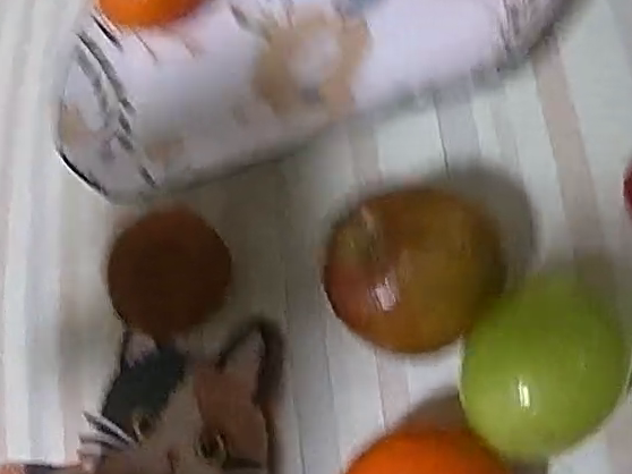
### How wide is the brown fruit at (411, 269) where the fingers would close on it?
59 millimeters

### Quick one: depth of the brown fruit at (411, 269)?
225 millimeters

